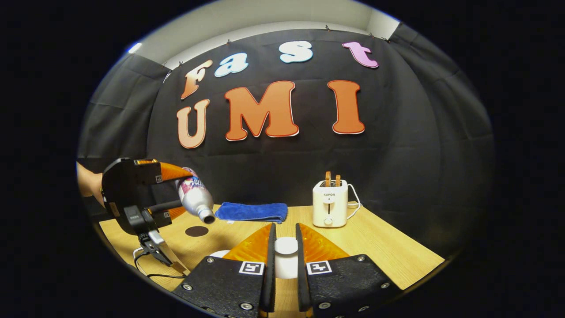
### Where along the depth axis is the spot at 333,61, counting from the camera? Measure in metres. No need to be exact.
Approx. 0.51 m

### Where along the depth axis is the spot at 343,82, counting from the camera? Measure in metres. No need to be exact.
Approx. 0.52 m

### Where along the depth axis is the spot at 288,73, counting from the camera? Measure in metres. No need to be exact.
Approx. 0.57 m

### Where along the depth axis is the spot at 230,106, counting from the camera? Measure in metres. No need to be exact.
Approx. 0.63 m

